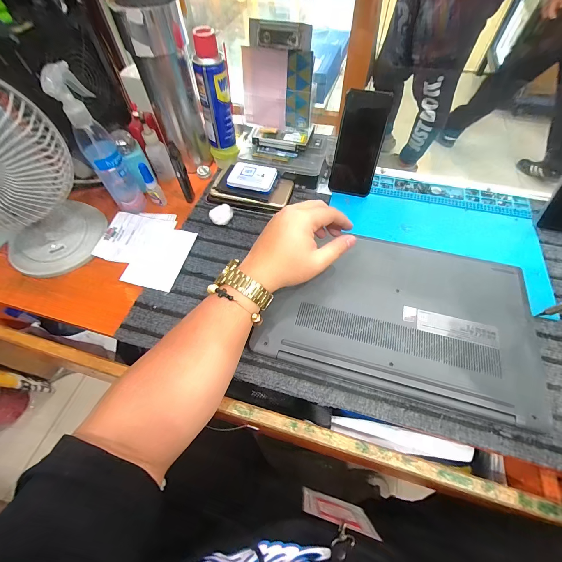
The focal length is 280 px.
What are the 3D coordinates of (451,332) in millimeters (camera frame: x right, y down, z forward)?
(221, 68, 362)

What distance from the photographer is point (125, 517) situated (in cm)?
37.5

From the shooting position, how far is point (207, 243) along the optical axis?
0.471 metres

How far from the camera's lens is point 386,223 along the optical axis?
491 millimetres

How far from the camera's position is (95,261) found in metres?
0.467

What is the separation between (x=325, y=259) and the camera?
343 millimetres

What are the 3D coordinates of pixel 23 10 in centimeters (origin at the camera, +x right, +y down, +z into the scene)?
(-34.7, -36.5, 37.5)

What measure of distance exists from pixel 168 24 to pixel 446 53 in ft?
3.949

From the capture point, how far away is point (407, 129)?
5.560 ft

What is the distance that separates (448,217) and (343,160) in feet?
0.688

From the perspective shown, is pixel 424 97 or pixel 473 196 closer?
pixel 473 196

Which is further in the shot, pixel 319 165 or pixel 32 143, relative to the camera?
pixel 319 165

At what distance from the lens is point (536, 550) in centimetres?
41.6

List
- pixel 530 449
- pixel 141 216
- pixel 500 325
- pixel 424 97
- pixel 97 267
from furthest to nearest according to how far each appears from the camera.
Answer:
1. pixel 424 97
2. pixel 141 216
3. pixel 97 267
4. pixel 500 325
5. pixel 530 449

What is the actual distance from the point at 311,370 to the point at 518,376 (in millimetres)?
245

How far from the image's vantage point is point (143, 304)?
16.28 inches

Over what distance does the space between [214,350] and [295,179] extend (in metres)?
0.363

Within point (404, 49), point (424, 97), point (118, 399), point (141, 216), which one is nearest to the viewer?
point (118, 399)

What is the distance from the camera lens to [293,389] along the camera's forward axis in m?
0.352

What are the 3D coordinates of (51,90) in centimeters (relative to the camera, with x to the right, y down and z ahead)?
(-28.7, -23.9, 34.9)

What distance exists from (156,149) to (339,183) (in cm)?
34.7

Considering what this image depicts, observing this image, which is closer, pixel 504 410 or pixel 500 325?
pixel 504 410

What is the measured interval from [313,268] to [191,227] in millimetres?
269
